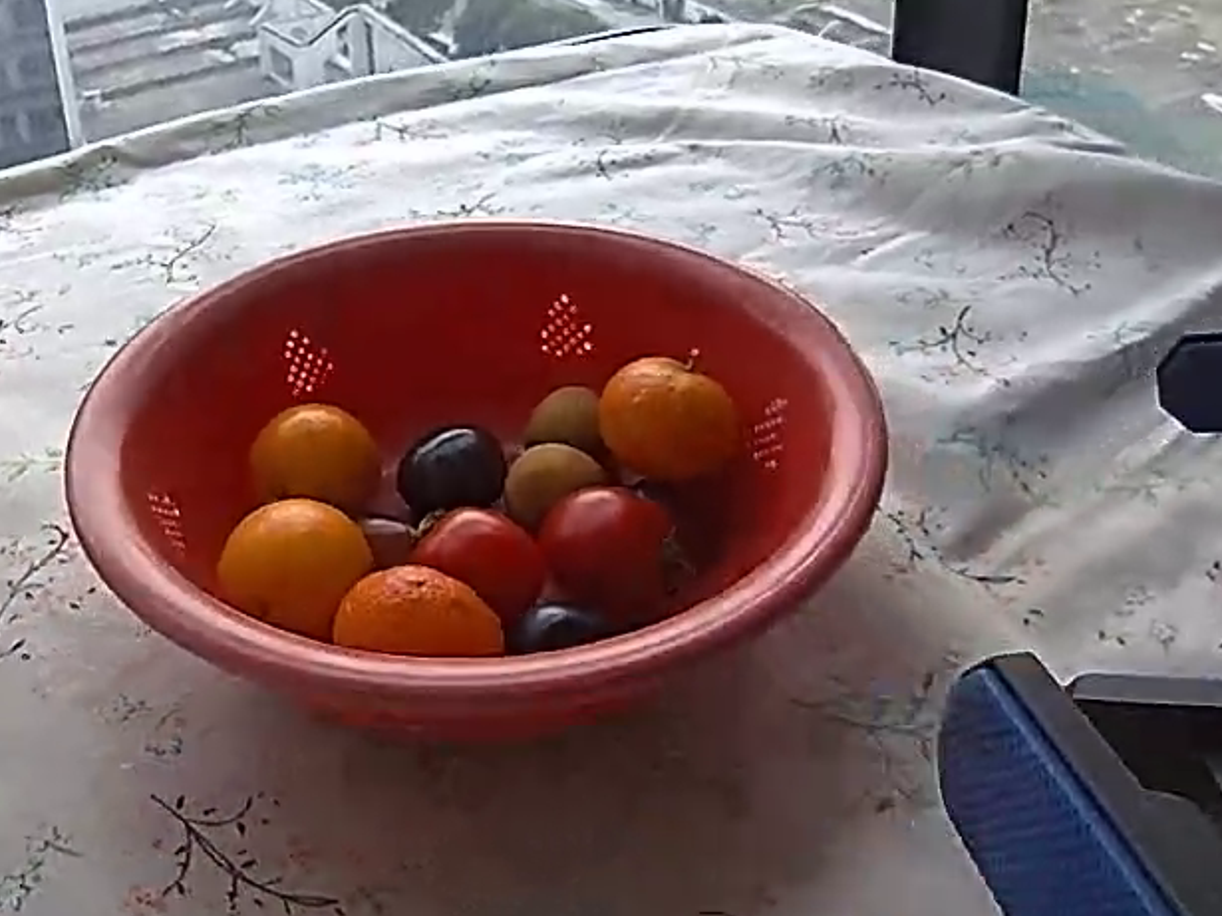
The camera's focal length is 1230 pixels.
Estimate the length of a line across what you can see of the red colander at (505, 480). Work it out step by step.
Actual span ~ 21.2 cm
Endpoints: (64, 480), (885, 480)
Apparent span = 885 - 64 = 821 px
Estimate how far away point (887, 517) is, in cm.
36.2
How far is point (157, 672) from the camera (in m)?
0.34
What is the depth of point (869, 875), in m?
0.26
